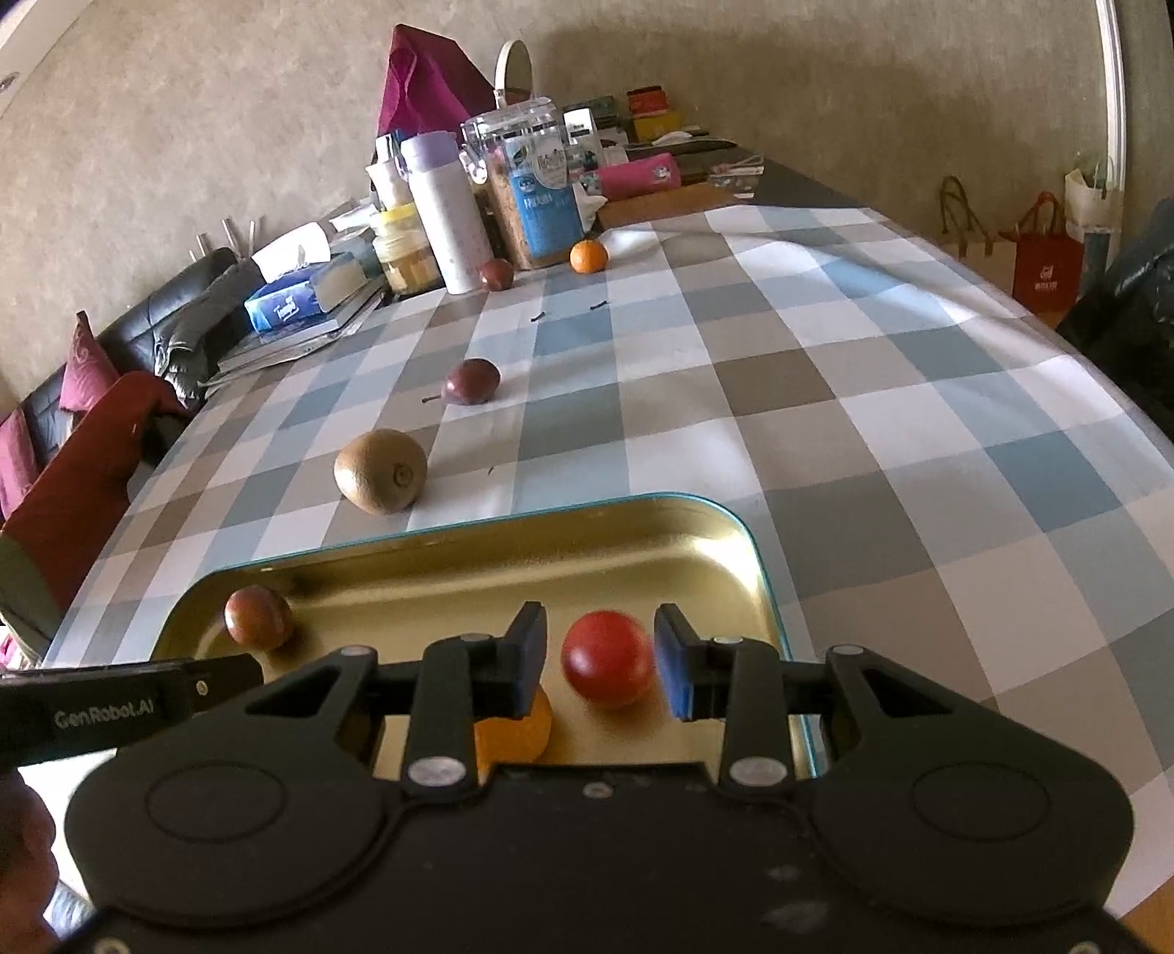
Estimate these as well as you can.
The gold tray and the red tomato differ in depth, and the closer of them is the red tomato.
Measured from the camera, the farther of the kiwi and the dark plum at [470, 382] is the dark plum.
Of the red plum at [257, 618] and the small orange, nearest the camera position is the red plum.
The real width of the dark plum at [470, 382] is roughly 3.7 centimeters.
A string stretched from the gold tray at [758, 583] to the red plum at [257, 618] would measure 23.5 centimeters.
